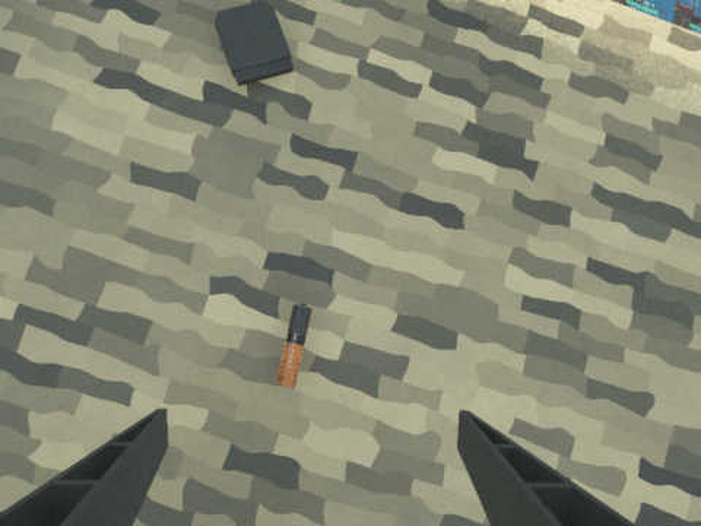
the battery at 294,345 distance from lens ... 0.272 m
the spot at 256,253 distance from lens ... 0.288 m
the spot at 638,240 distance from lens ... 0.334 m
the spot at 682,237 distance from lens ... 0.340 m
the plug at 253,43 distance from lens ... 0.302 m
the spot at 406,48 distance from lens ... 0.330 m
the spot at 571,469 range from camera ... 0.299 m
